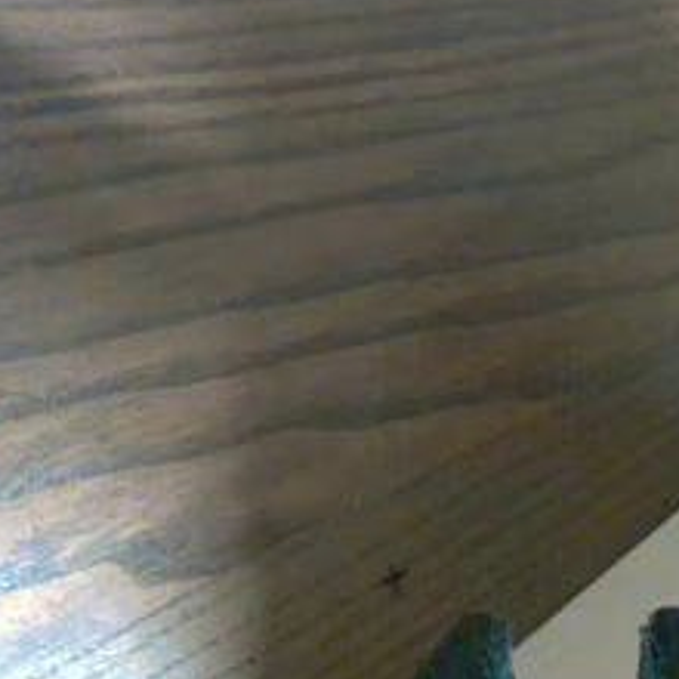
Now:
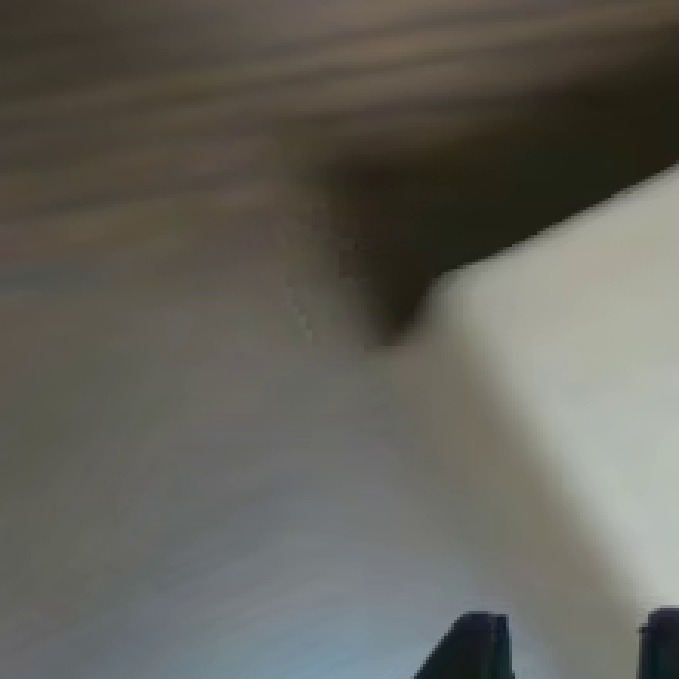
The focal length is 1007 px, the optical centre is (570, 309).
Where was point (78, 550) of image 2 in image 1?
out of view
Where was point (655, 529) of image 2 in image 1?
out of view
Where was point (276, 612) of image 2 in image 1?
out of view
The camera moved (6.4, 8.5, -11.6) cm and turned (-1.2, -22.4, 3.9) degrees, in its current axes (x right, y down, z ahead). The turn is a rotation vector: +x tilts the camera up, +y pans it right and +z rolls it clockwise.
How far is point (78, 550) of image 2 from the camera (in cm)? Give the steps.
In image 1: out of view, so can't triangulate
Estimated depth: about 26.7 cm
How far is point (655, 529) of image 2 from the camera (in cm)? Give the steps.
In image 1: out of view, so can't triangulate
Estimated depth: about 20.4 cm
